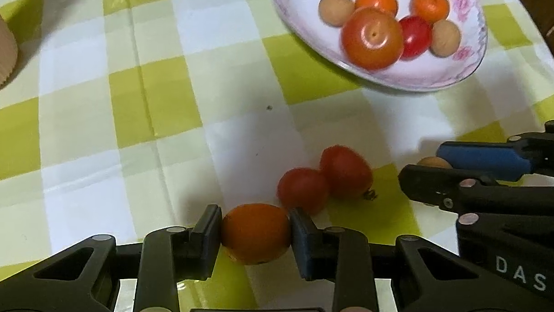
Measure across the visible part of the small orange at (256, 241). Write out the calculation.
True size ≈ 2.6 cm
Endpoints: (253, 203), (258, 264)
Size in the image = √((258 − 253)² + (264 − 203)²) = 61 px
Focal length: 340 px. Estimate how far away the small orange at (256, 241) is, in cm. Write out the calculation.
Distance from the camera = focal length × true size / size in the image = 340 × 2.6 / 61 = 14.5 cm
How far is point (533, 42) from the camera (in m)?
0.260
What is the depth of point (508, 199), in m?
0.092
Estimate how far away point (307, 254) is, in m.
0.106
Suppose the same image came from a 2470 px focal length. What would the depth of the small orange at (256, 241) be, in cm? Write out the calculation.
Distance from the camera = focal length × true size / size in the image = 2470 × 2.6 / 61 = 105.3 cm
